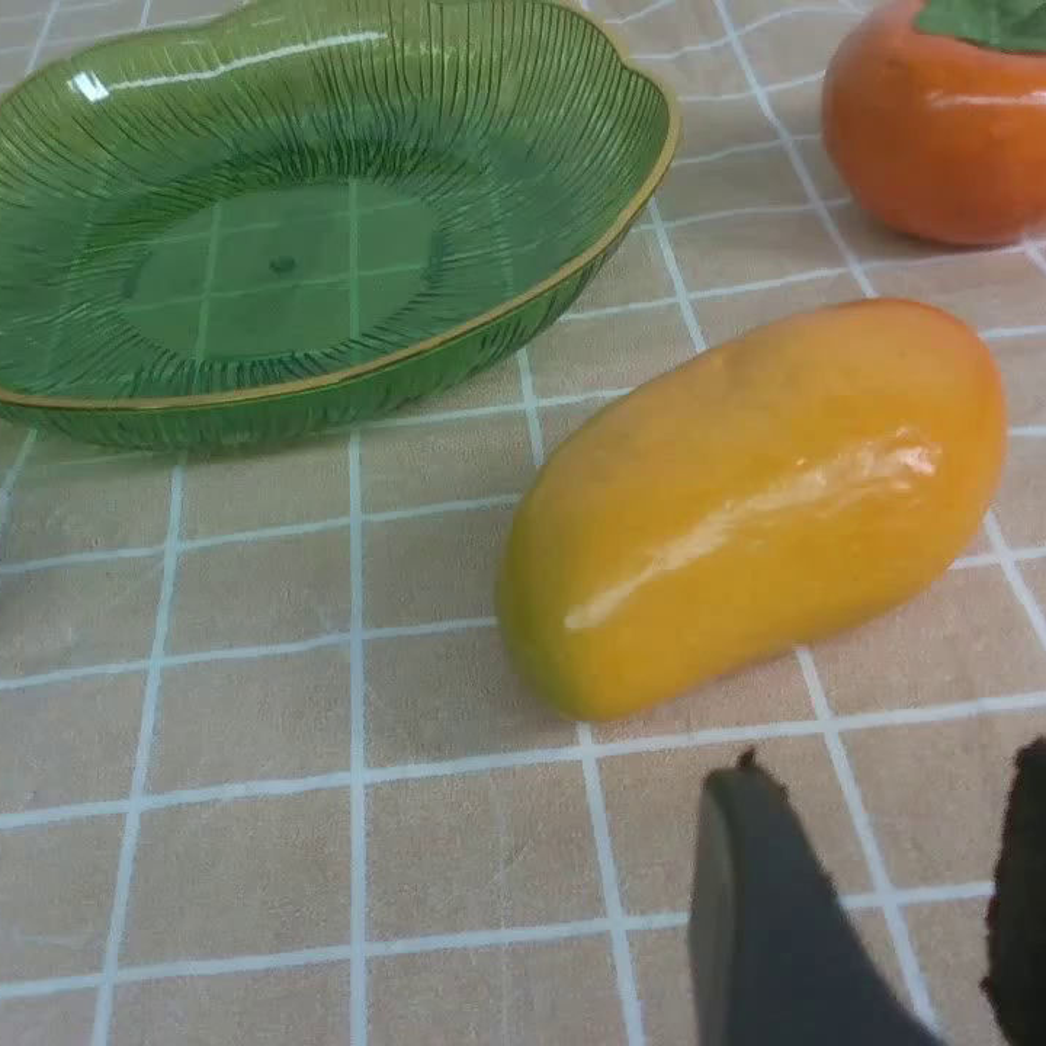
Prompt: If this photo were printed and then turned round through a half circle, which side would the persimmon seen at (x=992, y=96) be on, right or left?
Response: left

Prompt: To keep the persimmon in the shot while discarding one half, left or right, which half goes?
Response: left

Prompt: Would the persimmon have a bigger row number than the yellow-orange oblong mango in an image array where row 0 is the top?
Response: no

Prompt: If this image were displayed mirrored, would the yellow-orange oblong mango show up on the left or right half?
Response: left

